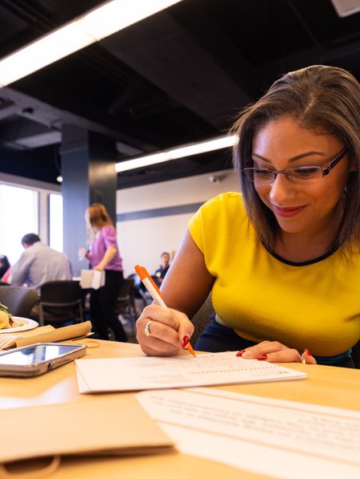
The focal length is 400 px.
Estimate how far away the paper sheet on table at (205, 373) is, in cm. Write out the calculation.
Edges: (77, 383), (305, 373)
Real size ≈ 34.5 cm
Size in the image = √((305 − 77)² + (383 − 373)²) = 228 px
Depth = focal length × real size / size in the image = 400 × 34.5 / 228 = 60.5 cm
